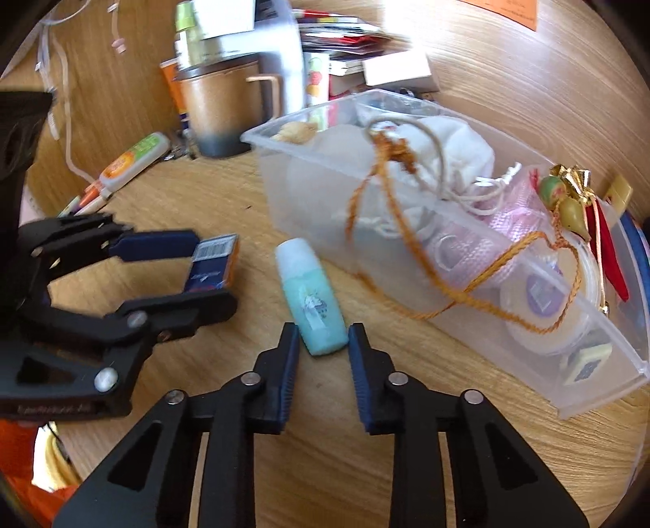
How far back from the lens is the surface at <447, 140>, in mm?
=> 112 millimetres
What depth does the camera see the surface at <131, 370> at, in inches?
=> 2.4 inches
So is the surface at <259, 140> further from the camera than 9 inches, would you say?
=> no
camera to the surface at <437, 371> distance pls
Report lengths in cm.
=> 11.6 centimetres
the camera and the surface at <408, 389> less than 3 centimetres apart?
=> no
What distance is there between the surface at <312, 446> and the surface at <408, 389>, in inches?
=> 2.3 inches
